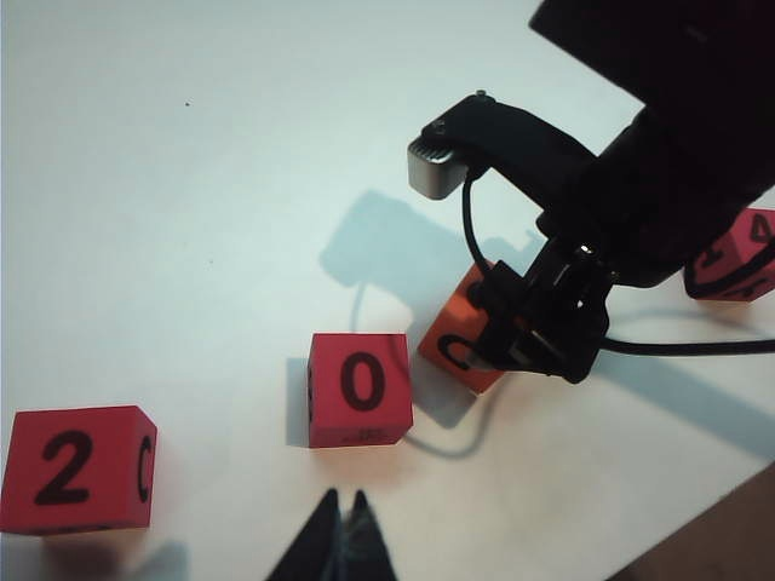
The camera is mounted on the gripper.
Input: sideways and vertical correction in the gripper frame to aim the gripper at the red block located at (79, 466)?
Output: Move the gripper 131 millimeters to the left and 105 millimeters down.
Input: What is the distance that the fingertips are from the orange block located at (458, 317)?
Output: Looks like 213 millimeters.
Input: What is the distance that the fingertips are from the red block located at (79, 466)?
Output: Looks like 200 millimeters.
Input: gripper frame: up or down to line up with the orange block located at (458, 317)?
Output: It's down.
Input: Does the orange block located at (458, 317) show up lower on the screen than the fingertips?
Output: No.
